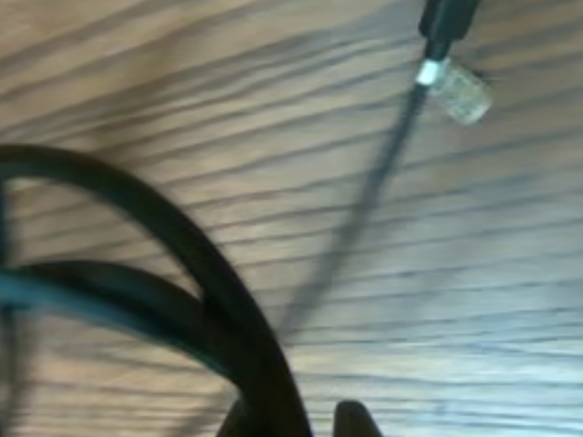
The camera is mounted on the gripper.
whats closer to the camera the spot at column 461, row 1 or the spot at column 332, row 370 the spot at column 461, row 1
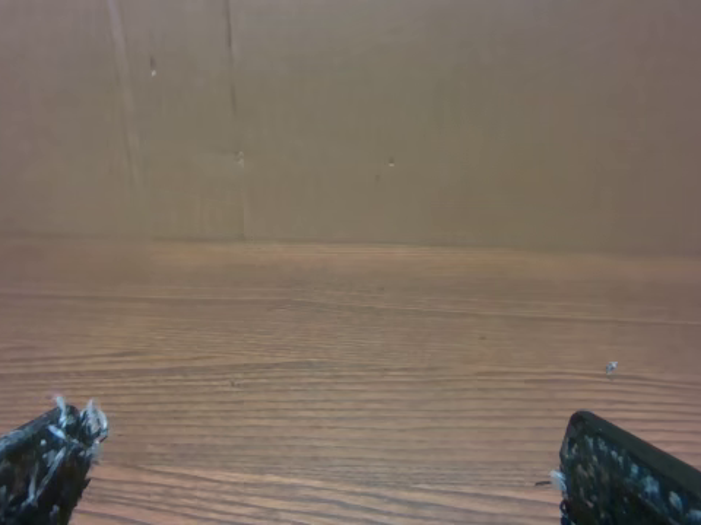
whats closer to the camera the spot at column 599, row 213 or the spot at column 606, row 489 the spot at column 606, row 489
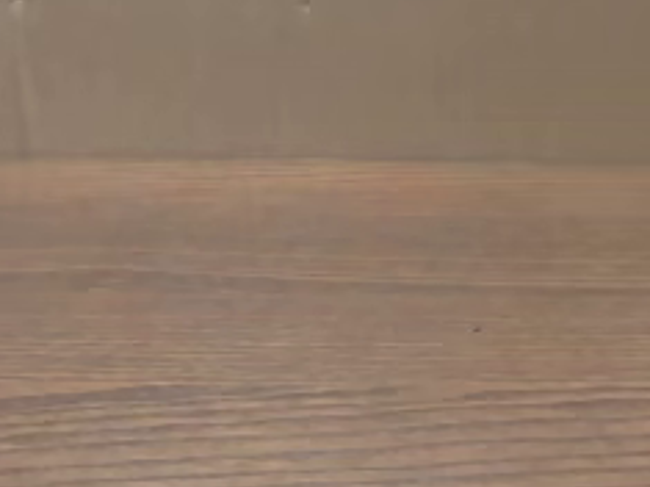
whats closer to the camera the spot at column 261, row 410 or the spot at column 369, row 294 the spot at column 261, row 410
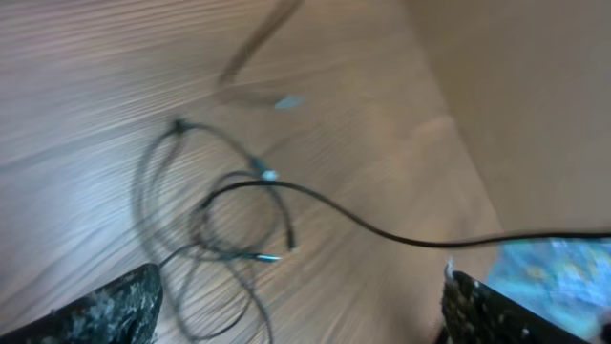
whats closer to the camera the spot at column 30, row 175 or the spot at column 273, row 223 the spot at column 30, row 175
